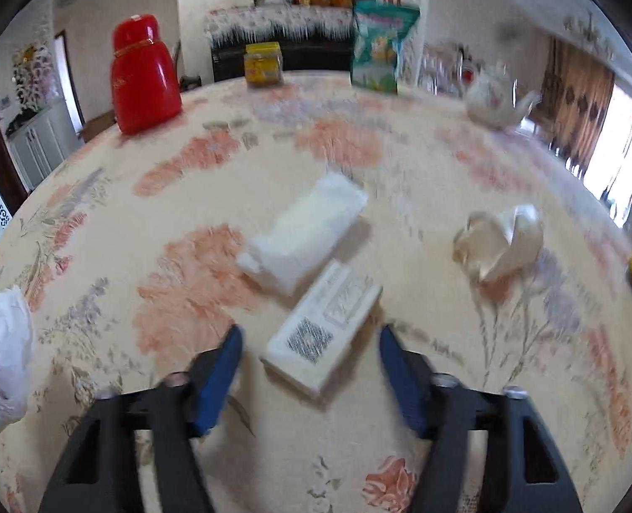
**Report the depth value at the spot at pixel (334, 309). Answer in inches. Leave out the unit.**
4.8

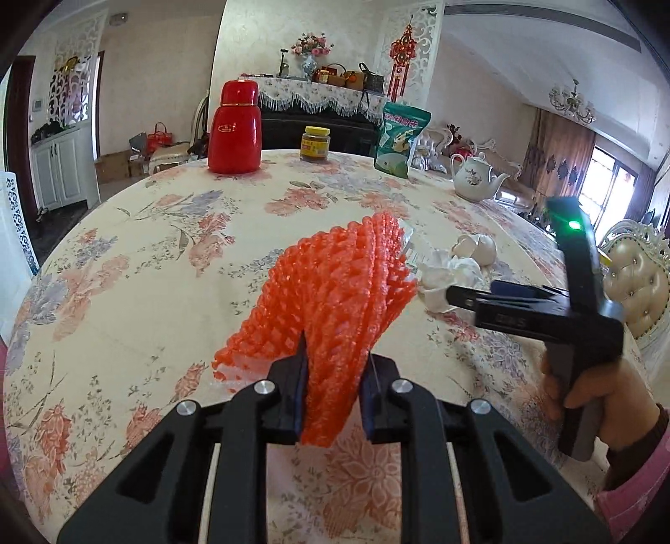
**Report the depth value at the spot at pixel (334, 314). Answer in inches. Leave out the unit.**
3.5

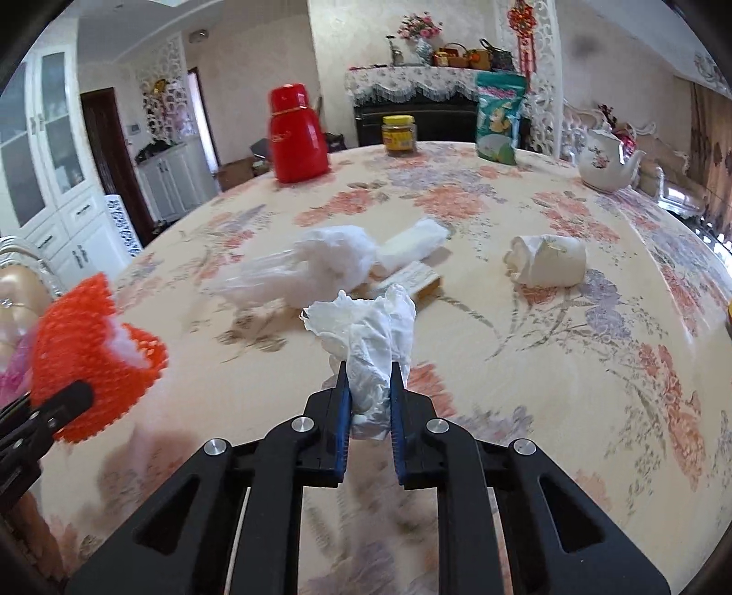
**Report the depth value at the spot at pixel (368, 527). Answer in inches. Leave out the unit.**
4.6

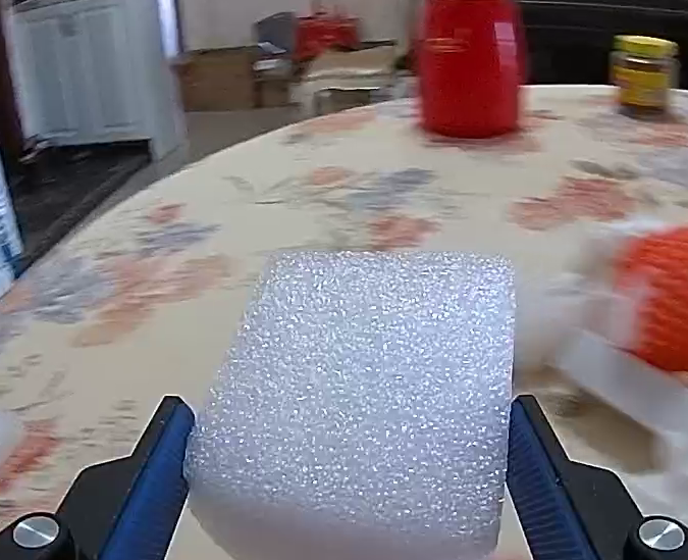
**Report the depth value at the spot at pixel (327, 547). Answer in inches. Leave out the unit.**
4.0

